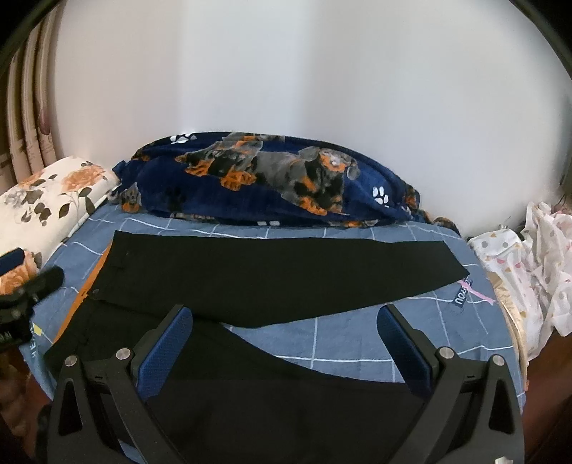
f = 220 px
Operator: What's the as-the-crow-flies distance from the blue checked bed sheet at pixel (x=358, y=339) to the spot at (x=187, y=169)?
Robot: roughly 49.1cm
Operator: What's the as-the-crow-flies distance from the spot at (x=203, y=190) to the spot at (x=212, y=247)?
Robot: roughly 13.6cm
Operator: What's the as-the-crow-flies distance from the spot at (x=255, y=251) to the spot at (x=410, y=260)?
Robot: roughly 32.9cm
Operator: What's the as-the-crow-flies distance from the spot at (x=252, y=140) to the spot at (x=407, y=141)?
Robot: roughly 42.2cm
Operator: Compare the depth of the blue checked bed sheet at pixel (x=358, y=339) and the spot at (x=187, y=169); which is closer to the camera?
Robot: The blue checked bed sheet at pixel (x=358, y=339) is closest.
